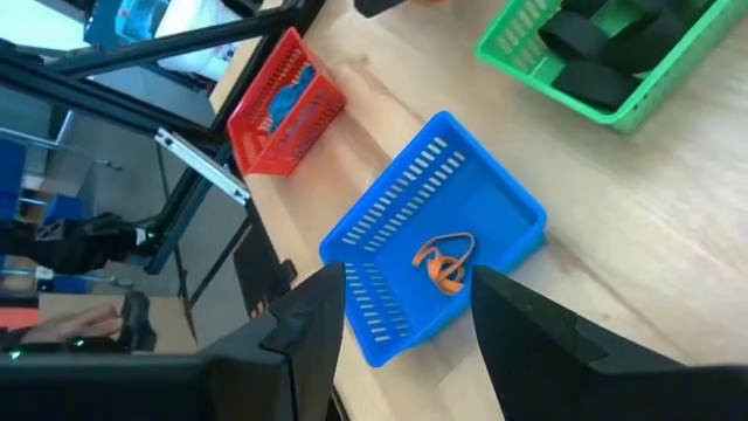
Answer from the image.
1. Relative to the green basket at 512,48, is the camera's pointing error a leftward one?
yes
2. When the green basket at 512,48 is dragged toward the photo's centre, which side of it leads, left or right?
left
